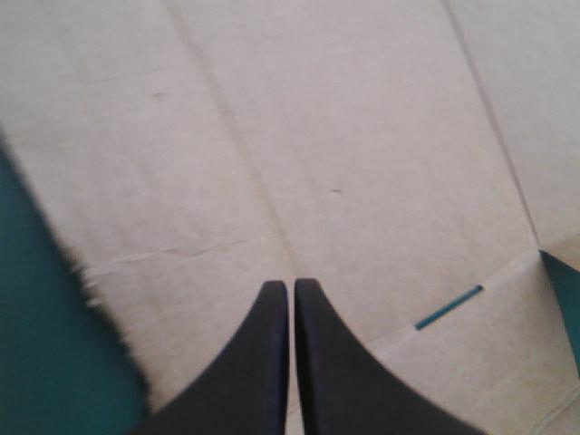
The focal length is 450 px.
I need the approach-axis distance from the fingertips to the box at (272, 135).
~14.1 cm

how much do i slide the jaws over and up or down so they're lined up on the box at (272, 135)
left 0.8 cm / up 1.6 cm

